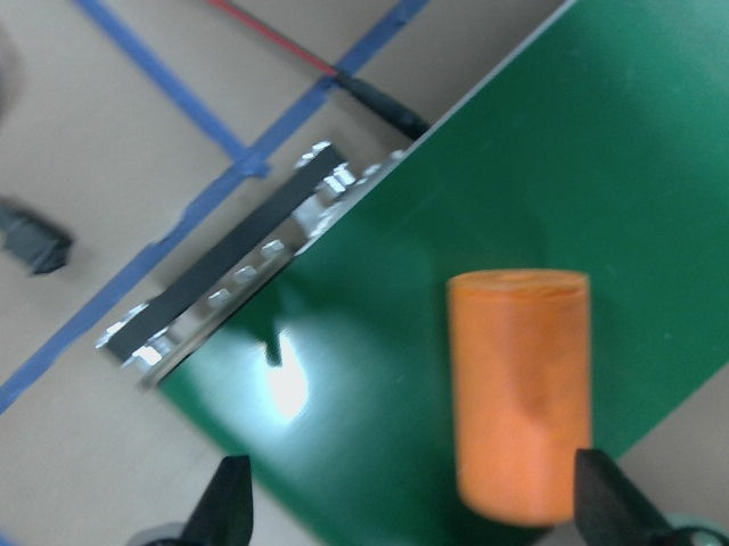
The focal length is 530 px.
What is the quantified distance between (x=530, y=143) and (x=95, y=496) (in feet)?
0.98

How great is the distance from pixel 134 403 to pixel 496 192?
0.22m

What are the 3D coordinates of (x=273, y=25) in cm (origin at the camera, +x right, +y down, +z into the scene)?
(-4.7, -12.6, 26.6)

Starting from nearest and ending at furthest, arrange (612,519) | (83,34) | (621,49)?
(612,519), (621,49), (83,34)

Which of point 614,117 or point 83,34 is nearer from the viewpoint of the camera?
point 614,117

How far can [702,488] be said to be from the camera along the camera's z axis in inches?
12.89

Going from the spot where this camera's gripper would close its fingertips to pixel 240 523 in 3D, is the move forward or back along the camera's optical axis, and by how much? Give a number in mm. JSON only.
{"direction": "back", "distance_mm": 27}

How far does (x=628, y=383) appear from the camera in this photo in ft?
0.74

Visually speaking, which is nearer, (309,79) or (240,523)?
(240,523)

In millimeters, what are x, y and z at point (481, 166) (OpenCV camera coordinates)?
(45, -43, 208)

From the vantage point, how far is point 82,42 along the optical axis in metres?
0.26

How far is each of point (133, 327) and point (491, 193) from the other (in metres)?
0.16

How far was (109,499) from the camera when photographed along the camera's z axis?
0.30 meters

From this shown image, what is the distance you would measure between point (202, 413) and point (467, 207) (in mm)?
137

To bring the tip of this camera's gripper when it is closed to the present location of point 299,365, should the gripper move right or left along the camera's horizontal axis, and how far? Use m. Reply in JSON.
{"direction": "left", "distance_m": 0.041}

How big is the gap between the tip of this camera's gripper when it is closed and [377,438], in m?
0.06

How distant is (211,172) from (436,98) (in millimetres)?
124

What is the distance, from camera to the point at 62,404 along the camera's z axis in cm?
29.0

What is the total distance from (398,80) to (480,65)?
0.04 meters

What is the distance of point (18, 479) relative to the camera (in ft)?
0.97

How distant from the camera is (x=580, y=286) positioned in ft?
0.65

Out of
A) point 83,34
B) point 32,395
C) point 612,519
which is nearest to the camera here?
point 612,519

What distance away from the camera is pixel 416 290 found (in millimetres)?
215

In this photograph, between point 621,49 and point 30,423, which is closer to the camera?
point 621,49

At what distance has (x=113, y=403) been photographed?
0.957ft

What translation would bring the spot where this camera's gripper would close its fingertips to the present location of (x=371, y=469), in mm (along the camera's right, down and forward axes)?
(-11, 25, 65)

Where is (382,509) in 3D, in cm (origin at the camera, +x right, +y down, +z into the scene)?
(0.6, 10.1, 22.7)
